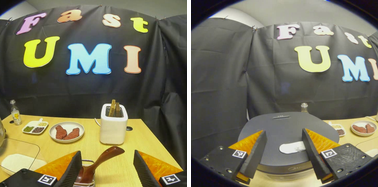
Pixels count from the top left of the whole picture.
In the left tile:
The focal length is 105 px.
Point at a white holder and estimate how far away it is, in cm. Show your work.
Location: (112, 129)
Edges: (100, 123), (127, 124)
Apparent span = √((127 - 100)² + (124 - 123)²) = 27 px
True span ≈ 11.3 cm
Distance = focal length × true span / apparent span = 105 × 11.3 / 27 = 43.9 cm
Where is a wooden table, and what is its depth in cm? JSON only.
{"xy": [126, 145], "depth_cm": 48.1}
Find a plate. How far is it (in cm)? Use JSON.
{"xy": [67, 131], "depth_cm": 55.7}
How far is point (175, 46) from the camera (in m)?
0.621
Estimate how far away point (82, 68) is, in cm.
77.8
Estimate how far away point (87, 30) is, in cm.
66.5
